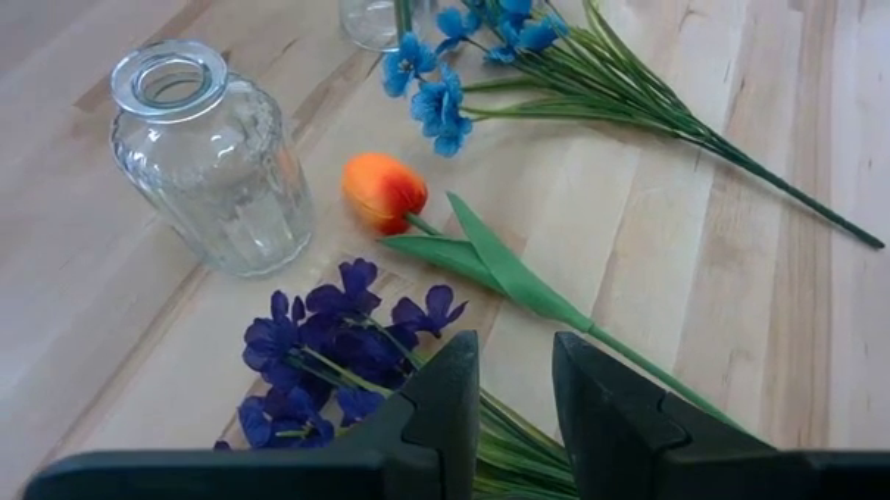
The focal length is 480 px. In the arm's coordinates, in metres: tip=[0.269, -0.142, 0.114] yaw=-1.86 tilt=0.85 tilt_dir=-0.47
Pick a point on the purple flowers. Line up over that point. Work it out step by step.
Purple flowers: at (331, 346)
Where the gripper would land: (447, 429)
Error right in the picture ~ -0.051 m
Error up in the picture ~ 0.028 m
Picture right, in the arm's axes = (cos(yaw), sin(yaw)) = (cos(-1.86), sin(-1.86)) = (-0.285, -0.958)
Picture up, in the arm's axes = (-sin(yaw), cos(yaw)) = (0.958, -0.285)
Move = error right * picture right + error up * picture up = -0.051 * (-0.285, -0.958) + 0.028 * (0.958, -0.285) = (0.041, 0.041) m
Goal = tip + move = (0.269, -0.142) + (0.041, 0.041) = (0.310, -0.101) m
Length of the move = sqrt(0.041**2 + 0.041**2) = 0.058 m
Lined up before the move (within 0.02 m)? 0.058 >= 0.02, so no
